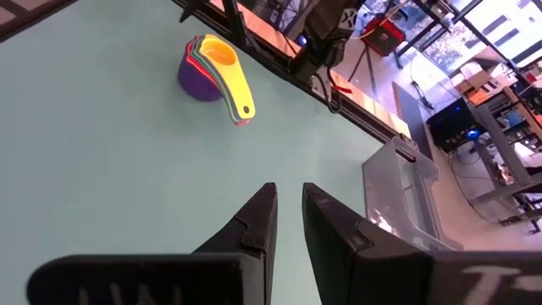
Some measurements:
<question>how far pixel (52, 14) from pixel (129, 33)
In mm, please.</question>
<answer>The distance is about 89 mm.</answer>
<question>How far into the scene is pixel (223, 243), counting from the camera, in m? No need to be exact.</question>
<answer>Close to 0.06 m.</answer>
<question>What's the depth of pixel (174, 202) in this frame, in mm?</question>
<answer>Around 306 mm.</answer>
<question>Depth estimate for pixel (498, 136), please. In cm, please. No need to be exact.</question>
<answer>The camera is 271 cm from pixel (498, 136).</answer>
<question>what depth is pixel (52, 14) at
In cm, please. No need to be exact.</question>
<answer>Roughly 35 cm.</answer>
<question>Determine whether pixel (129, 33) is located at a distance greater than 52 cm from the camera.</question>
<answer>No</answer>
